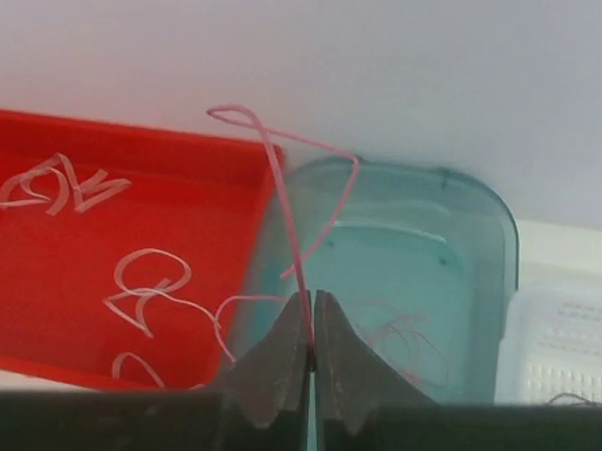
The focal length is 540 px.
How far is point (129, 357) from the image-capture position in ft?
1.855

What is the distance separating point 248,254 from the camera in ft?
1.739

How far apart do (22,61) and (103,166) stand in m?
0.154

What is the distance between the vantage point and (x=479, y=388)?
50.2cm

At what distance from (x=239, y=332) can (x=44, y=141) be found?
1.253ft

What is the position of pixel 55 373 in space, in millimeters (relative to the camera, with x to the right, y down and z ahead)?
(-227, 138, 494)

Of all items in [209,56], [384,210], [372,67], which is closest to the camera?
[372,67]

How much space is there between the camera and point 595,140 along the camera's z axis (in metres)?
0.496

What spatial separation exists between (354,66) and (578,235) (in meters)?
0.335

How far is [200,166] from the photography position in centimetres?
65.0

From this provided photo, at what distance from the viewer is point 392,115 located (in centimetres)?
53.1

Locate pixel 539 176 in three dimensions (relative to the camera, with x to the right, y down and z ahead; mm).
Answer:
(251, -52, 557)

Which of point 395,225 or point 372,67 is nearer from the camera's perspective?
point 372,67

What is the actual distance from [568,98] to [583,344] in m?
0.246

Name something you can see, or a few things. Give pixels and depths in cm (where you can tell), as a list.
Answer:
- teal bin (484,207): 55.4 cm
- pink strand (288,217)

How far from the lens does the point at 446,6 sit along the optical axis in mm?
414

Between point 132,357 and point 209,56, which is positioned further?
point 132,357

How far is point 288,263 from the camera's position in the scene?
0.605 meters
